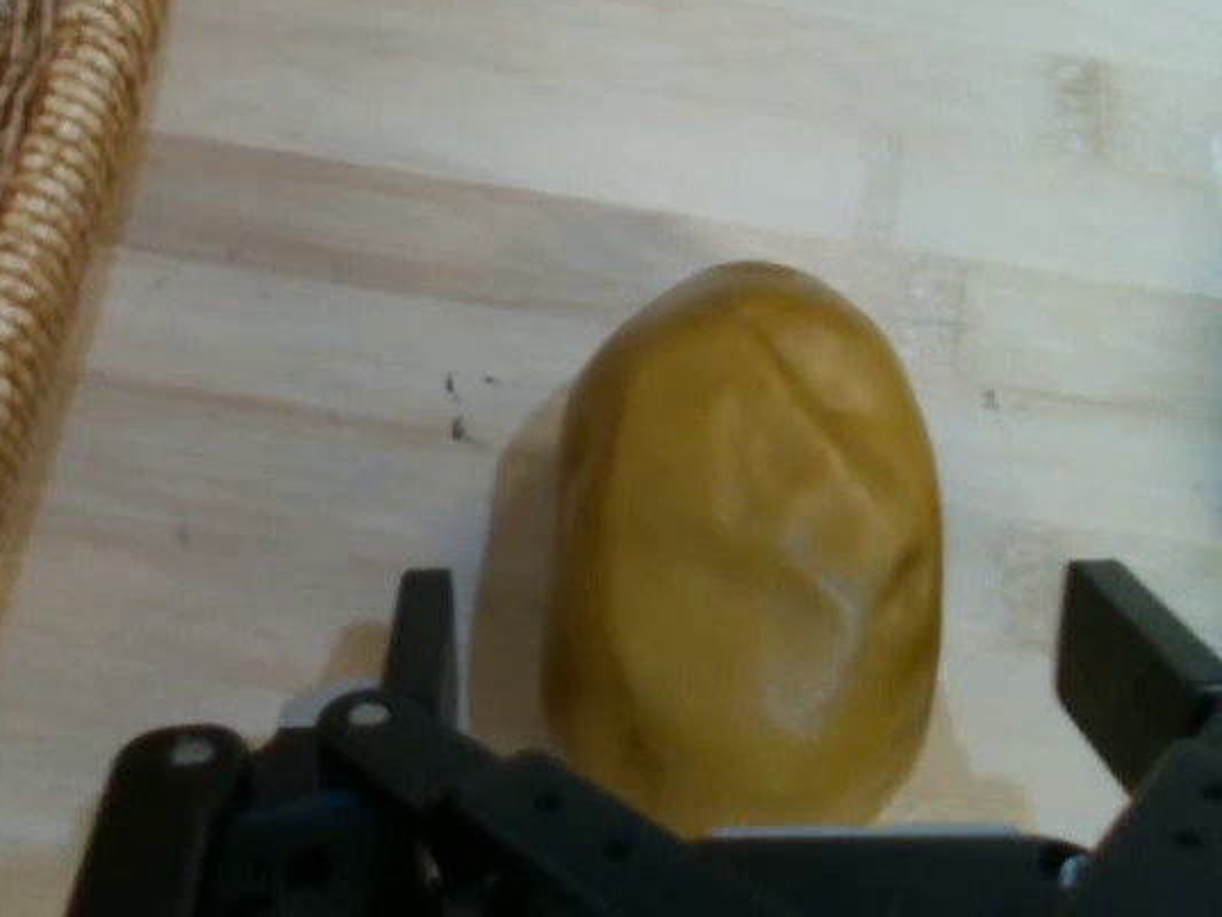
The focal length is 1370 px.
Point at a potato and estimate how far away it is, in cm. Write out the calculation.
Position in the image: (745, 626)
Edges: (558, 535), (941, 566)
Size in the image = √((941 − 558)² + (566 − 535)²) = 384 px
Actual size ≈ 5.0 cm
Depth = focal length × actual size ÷ size in the image = 1370 × 5.0 ÷ 384 = 17.8 cm
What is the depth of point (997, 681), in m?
0.229
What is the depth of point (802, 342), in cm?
19.0
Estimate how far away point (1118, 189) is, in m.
0.262
